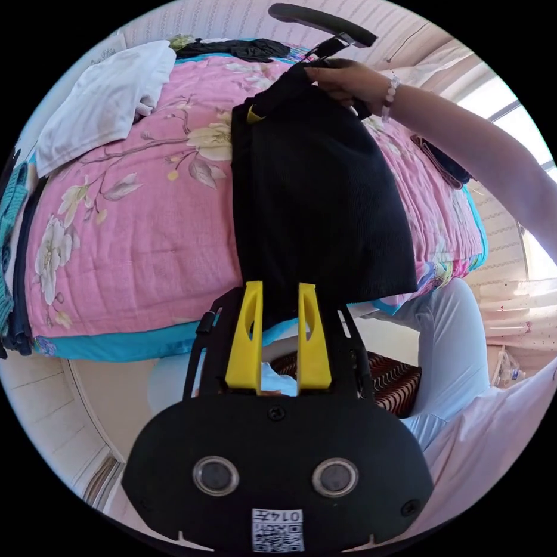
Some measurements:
Along the camera's viewing axis, pixel (182,206) is 0.158m out.
Pixel (154,188) is at a depth of 0.150m.
Between the pink bedspread at (144,240) and pixel (154,188), the distance is 0.065m.
The straight-line distance between pixel (154,292) and pixel (178,185) is 0.123m.
The camera is separated from pixel (178,185) by 0.158m.
From the viewpoint of this photo, the pink bedspread at (144,240) is 0.143m away.
The direct distance between pixel (257,191) and pixel (182,206) works out to 0.084m.
The distance from the camera to pixel (219,369) is 0.063m.
